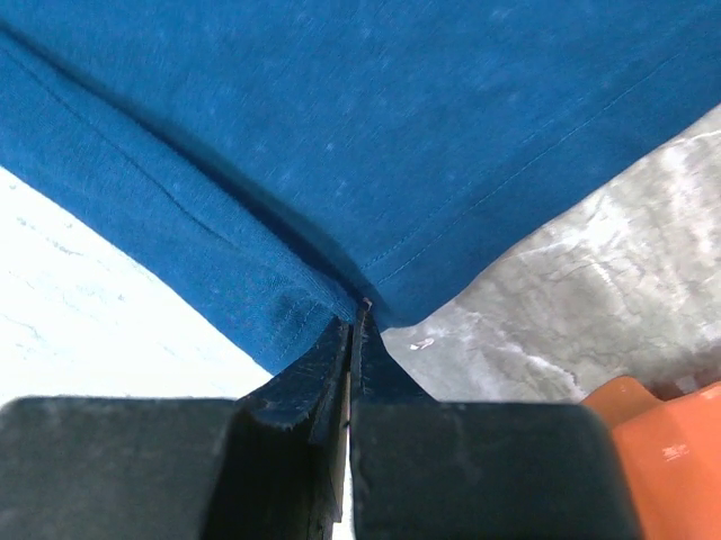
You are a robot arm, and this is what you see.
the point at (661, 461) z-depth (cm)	13
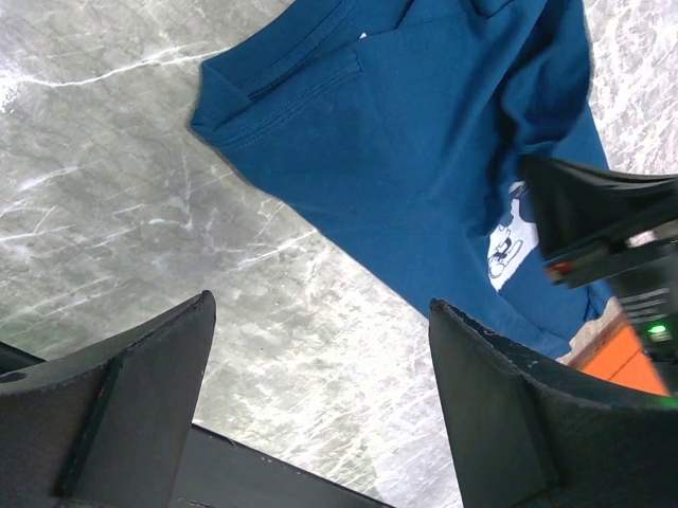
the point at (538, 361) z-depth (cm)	9
